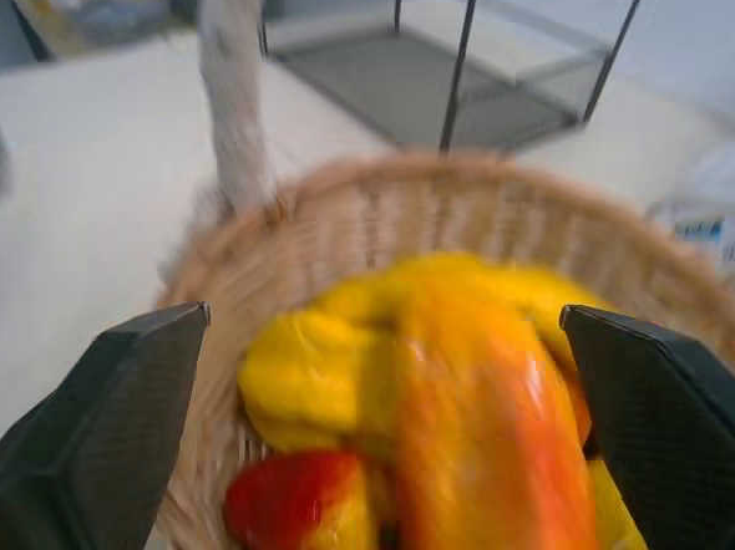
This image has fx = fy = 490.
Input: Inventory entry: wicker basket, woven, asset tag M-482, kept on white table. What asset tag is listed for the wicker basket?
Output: The wicker basket's asset tag is M-482.
Input: Which one is deeper in the image, the point @ (319, 370) or pixel (356, 479)?
Output: point @ (319, 370)
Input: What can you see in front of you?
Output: A round wicker basket on a white surface holds yellow, orange and red produce, with a black wire rack behind it and two dark gripper fingers in the foreground.
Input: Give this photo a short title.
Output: Colorful produce in a basket
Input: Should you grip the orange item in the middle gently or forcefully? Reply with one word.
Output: Gently
